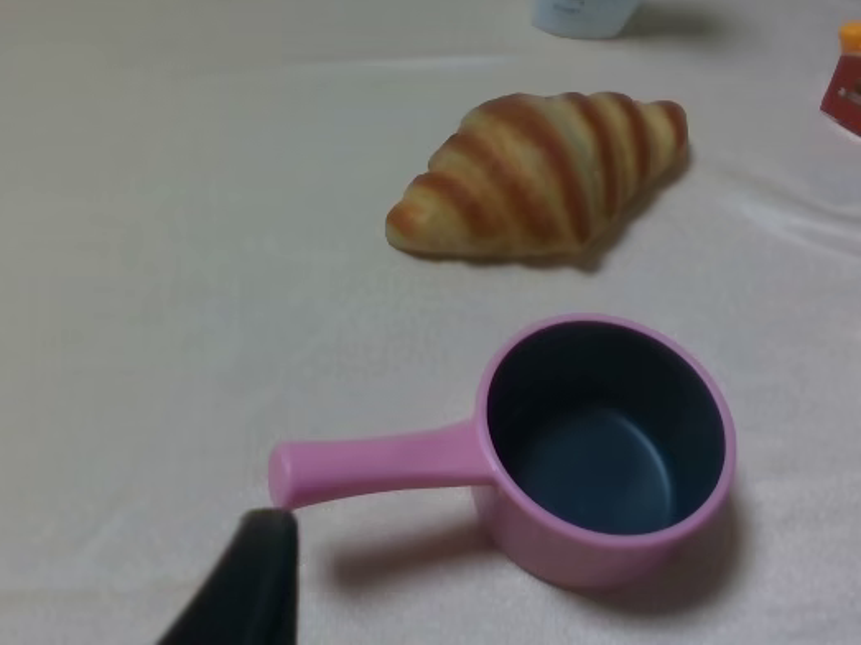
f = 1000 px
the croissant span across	6.7 centimetres
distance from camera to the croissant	39.9 centimetres
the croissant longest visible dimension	11.3 centimetres
